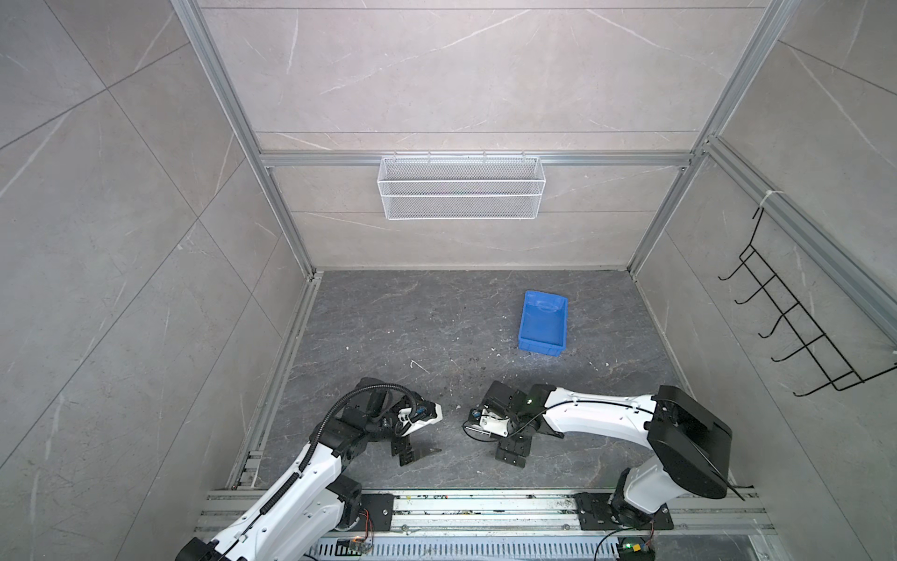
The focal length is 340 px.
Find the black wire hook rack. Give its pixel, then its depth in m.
(793, 328), 0.680 m
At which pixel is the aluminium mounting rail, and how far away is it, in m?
(460, 514), 0.761 m
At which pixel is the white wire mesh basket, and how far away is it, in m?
(407, 194), 0.959 m
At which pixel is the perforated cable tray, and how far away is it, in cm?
(668, 548), 71.0 cm
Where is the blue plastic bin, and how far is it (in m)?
(543, 316), 1.099 m
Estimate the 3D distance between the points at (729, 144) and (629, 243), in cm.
40.1
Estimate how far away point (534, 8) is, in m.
0.702
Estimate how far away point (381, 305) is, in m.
1.133
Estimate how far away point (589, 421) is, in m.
0.541
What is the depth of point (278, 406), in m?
0.920
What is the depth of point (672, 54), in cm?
77.3
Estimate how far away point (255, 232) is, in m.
0.951
